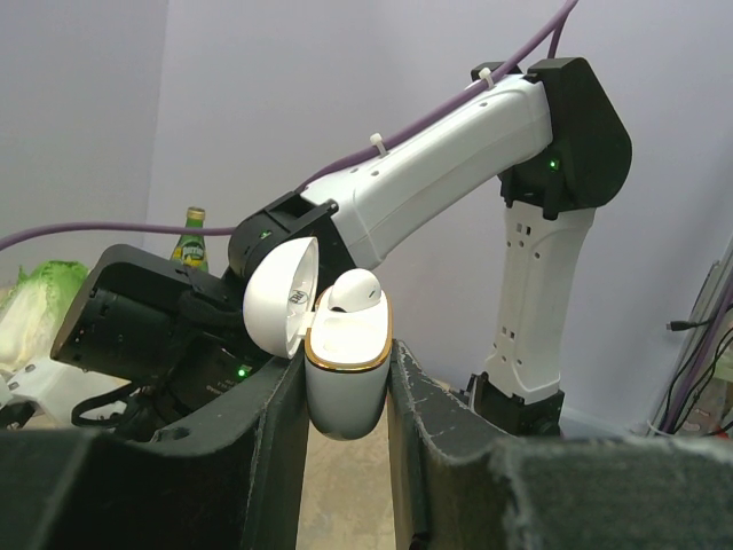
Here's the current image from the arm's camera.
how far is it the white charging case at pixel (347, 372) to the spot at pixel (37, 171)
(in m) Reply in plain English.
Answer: The Euclidean distance from the white charging case at pixel (347, 372) to the spot at pixel (37, 171) measures 0.803 m.
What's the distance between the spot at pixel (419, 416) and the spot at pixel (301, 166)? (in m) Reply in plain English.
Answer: distance from the spot at pixel (419, 416) to the spot at pixel (301, 166) is roughly 0.783 m
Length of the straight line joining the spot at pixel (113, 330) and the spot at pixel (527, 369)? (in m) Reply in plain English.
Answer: From the spot at pixel (113, 330) to the spot at pixel (527, 369) it is 0.346 m.
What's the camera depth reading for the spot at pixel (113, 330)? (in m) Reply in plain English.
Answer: Relative to the camera, the spot at pixel (113, 330) sits at a depth of 0.228 m.
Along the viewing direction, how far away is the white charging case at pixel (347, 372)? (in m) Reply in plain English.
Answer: The distance between the lens and the white charging case at pixel (347, 372) is 0.109 m.
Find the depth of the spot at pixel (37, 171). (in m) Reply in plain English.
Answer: The scene depth at the spot at pixel (37, 171) is 0.690 m.
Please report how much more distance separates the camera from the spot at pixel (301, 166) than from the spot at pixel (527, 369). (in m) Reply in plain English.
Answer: In this image, the spot at pixel (301, 166) is behind the spot at pixel (527, 369) by roughly 0.395 m.
